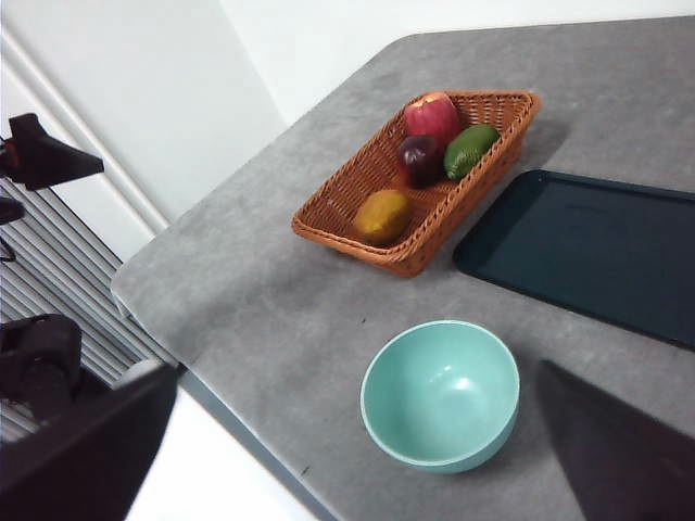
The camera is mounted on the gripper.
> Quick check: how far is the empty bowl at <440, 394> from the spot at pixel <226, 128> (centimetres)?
Roughly 126.8 centimetres.
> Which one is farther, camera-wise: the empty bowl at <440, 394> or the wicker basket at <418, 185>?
the wicker basket
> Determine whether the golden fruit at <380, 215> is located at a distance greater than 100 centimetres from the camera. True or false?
False
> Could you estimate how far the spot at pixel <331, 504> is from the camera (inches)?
Its depth is about 15.4 inches.
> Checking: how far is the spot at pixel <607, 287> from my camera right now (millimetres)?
427 millimetres or so.
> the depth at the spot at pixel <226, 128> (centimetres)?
Somewhere near 147.3 centimetres.
